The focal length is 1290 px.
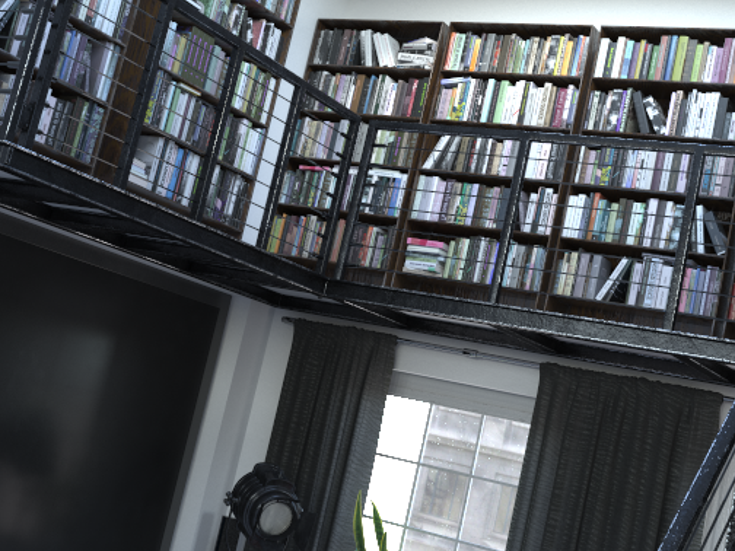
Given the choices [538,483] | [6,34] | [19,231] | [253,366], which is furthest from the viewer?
[253,366]

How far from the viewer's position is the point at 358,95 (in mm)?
7396

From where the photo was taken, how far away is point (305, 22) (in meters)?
7.55

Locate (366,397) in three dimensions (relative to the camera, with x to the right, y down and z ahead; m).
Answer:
(0.00, 0.66, 7.16)

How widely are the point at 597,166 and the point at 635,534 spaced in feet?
5.94

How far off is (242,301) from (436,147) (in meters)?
1.45

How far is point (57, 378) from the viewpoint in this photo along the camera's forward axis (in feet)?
21.0

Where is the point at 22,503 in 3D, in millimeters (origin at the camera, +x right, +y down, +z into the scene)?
(-1663, 1096, 6306)

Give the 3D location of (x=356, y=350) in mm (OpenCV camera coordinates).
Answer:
(-61, 413, 7222)

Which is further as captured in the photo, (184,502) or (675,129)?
(184,502)

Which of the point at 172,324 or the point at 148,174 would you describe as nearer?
the point at 148,174

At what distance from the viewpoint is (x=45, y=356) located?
6.30 meters

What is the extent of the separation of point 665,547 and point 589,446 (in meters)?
3.85

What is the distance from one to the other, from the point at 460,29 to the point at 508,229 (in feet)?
5.67

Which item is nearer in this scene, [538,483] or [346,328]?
[538,483]

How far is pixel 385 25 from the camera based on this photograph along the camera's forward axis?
746cm

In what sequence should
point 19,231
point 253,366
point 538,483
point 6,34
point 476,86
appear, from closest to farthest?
point 6,34 → point 19,231 → point 538,483 → point 476,86 → point 253,366

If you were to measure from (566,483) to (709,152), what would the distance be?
6.06ft

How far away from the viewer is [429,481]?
23.3 ft

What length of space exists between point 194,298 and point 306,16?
1797mm

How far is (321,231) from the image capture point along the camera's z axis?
730 cm

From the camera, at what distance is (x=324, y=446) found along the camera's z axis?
7162 millimetres

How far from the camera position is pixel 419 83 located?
7215mm
